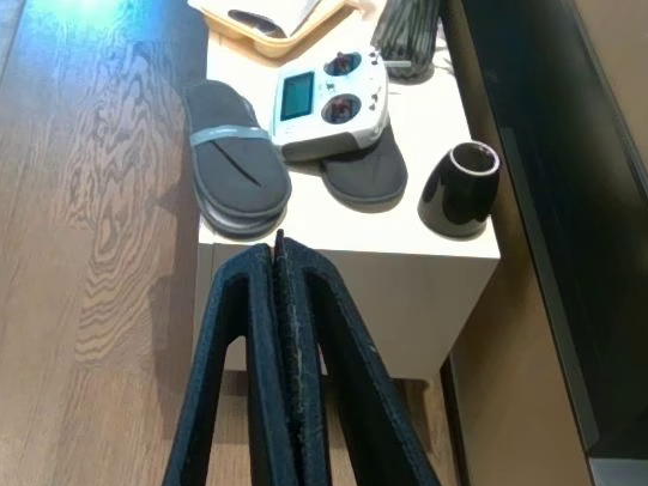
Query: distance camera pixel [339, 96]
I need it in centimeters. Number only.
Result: 104.5
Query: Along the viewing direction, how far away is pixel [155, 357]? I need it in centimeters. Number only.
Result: 127.4
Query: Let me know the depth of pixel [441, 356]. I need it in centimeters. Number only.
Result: 118.1
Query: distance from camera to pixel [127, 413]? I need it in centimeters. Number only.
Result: 119.7
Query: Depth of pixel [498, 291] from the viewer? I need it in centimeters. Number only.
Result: 114.4
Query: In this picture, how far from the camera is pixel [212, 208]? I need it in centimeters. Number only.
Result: 93.2
